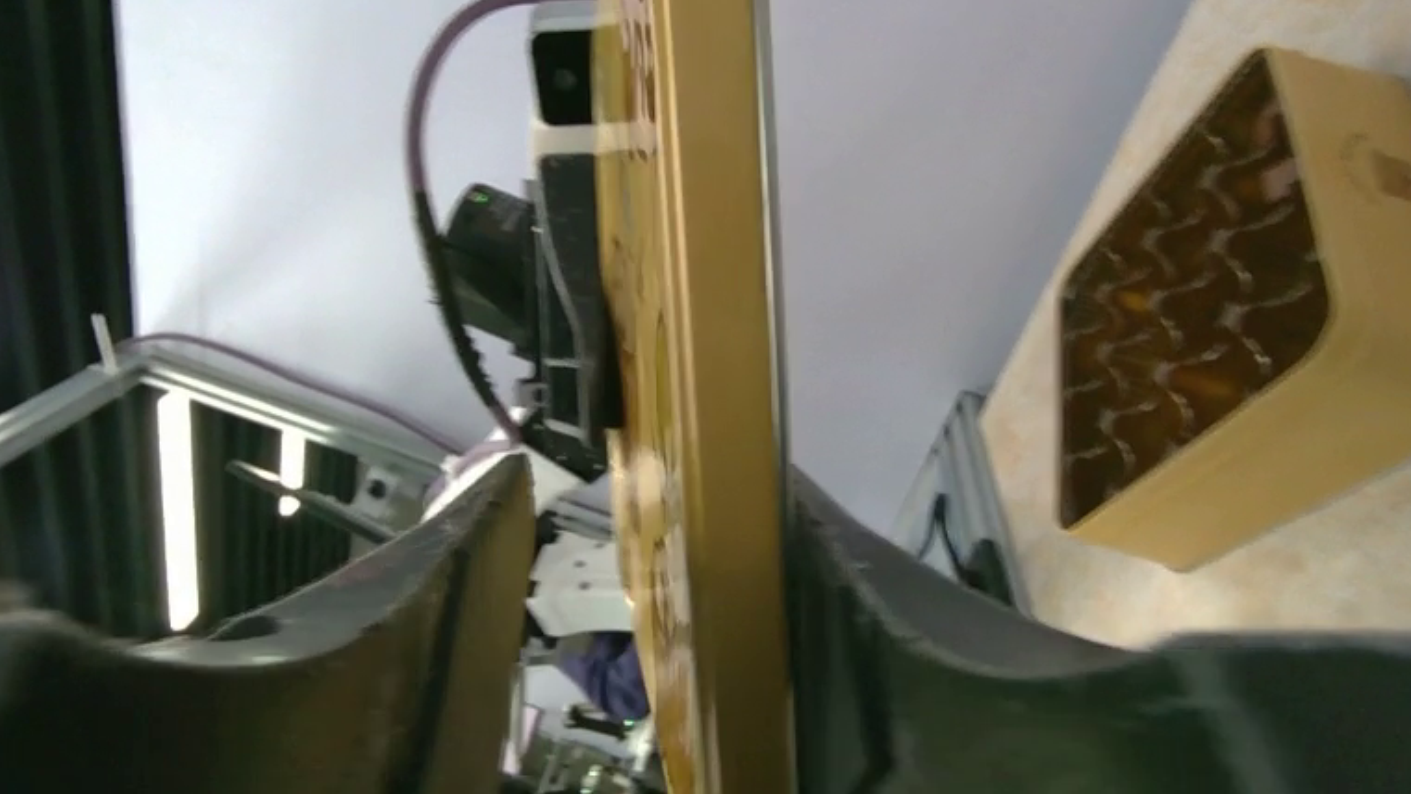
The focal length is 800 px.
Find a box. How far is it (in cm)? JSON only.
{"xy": [1259, 286], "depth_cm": 31.2}
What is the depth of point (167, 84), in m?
0.826
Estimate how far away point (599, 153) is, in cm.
29.9
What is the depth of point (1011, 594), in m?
0.556
